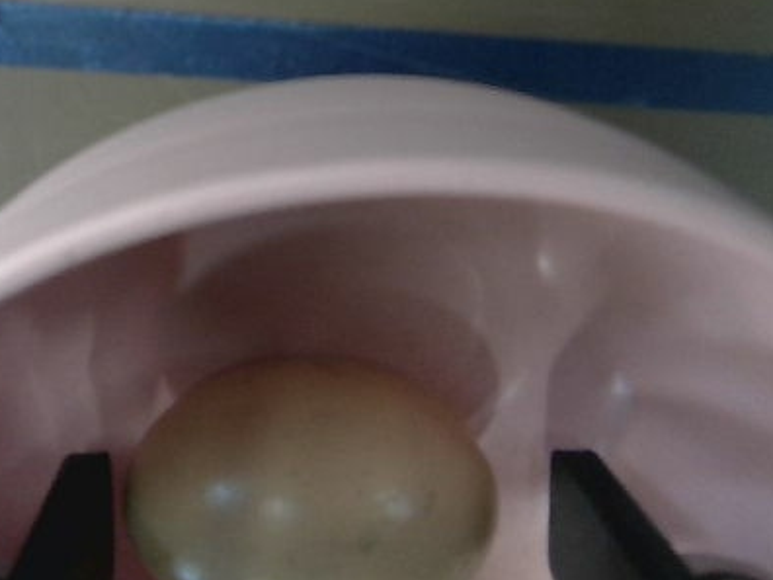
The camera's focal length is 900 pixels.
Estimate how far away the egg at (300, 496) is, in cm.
13.7
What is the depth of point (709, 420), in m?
0.128
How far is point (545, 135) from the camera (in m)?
0.090
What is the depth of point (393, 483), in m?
0.129
